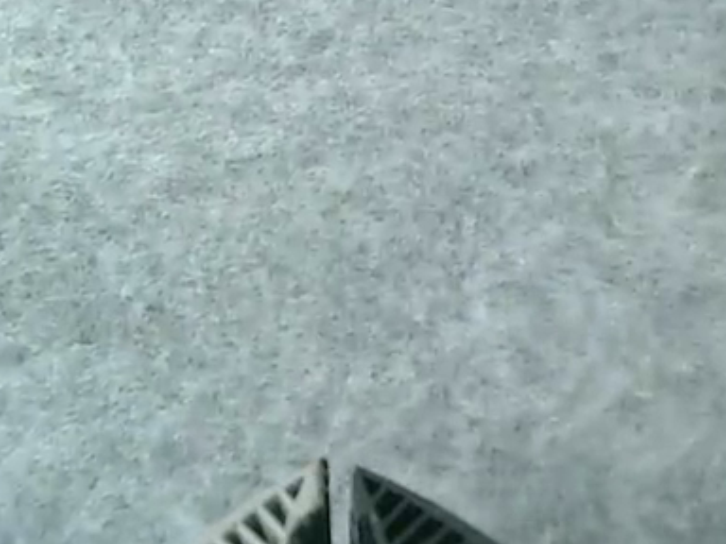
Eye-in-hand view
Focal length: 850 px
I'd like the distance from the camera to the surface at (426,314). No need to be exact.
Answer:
0.18 m
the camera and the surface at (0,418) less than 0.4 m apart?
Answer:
yes
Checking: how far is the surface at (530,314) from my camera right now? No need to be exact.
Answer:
0.17 m
